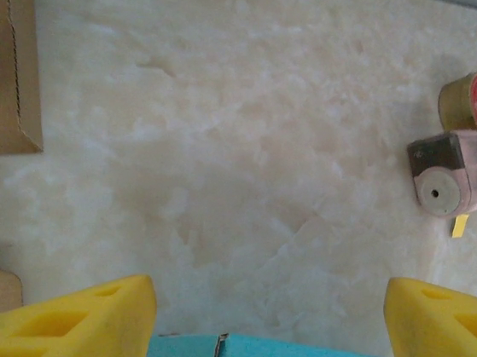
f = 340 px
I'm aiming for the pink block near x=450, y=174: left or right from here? right
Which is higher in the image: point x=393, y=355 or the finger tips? the finger tips
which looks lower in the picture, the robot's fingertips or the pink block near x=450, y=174 the robot's fingertips
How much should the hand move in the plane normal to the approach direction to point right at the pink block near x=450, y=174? 183 millimeters to the right / 80 millimeters down
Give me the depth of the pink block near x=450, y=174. 338 millimeters
